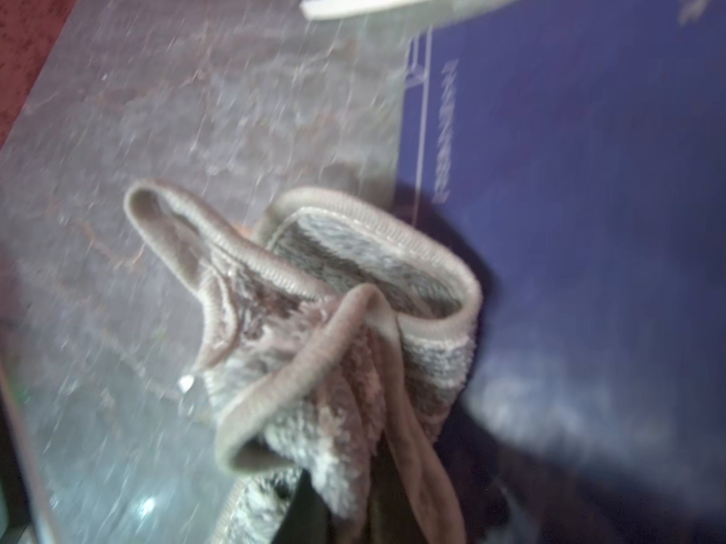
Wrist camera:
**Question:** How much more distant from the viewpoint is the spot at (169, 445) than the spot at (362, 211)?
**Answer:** Estimated 2.4 inches.

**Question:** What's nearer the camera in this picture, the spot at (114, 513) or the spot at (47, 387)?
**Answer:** That would be the spot at (114, 513).

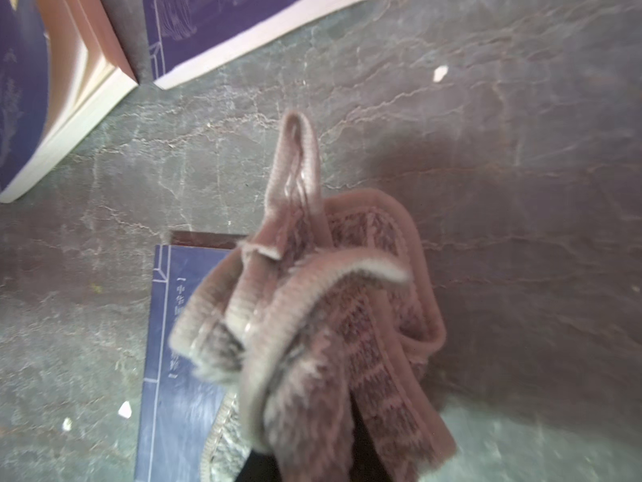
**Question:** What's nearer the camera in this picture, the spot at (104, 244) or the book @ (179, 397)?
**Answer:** That would be the book @ (179, 397).

